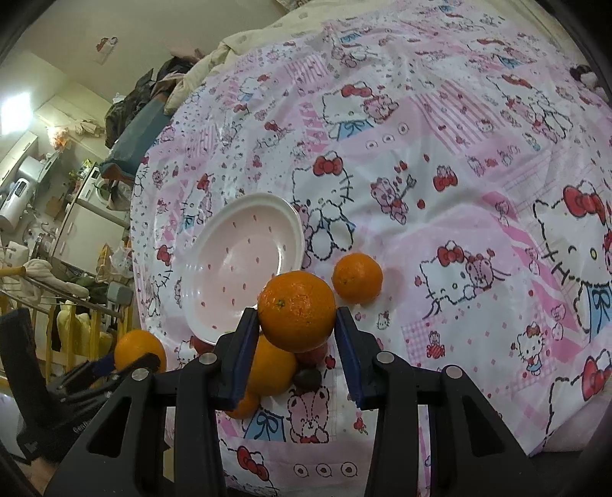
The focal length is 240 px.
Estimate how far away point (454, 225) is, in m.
0.17
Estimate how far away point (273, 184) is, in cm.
32.4
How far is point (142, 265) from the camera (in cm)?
47.7
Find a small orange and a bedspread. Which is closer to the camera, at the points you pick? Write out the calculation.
Small orange: pixel (296, 304), depth ≈ 10.9 cm
Bedspread: pixel (432, 138), depth ≈ 20.2 cm
Depths: 10.9 < 20.2
Closer: small orange
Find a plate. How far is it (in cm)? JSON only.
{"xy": [251, 242], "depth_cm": 31.1}
